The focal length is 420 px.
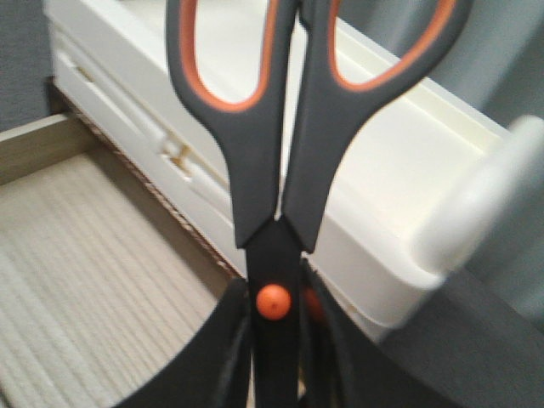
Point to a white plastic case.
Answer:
[382,169]

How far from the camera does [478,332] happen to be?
601 mm

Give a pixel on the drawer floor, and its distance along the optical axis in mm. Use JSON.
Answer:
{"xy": [94, 280], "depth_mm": 355}

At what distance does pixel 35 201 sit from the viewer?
39.1 cm

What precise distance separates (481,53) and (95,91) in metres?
0.462

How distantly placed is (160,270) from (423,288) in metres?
0.245

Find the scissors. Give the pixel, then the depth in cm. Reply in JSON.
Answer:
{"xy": [272, 169], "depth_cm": 9.9}

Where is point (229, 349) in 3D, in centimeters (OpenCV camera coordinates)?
(-0.7, 2.9, 7.8)

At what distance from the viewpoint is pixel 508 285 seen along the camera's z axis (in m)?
0.639

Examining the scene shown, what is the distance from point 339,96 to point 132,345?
302 millimetres

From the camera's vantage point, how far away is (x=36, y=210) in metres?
0.385

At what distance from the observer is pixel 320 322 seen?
87 millimetres

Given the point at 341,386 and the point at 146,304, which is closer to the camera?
the point at 341,386

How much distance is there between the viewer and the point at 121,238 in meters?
0.390

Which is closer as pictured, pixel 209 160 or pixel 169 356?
pixel 209 160

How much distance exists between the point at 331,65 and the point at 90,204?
1.204 ft

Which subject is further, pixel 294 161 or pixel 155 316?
pixel 155 316

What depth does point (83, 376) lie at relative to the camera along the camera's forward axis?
307 millimetres

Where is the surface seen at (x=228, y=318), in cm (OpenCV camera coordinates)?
(-0.9, 2.6, 8.9)

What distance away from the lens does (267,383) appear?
0.112 meters
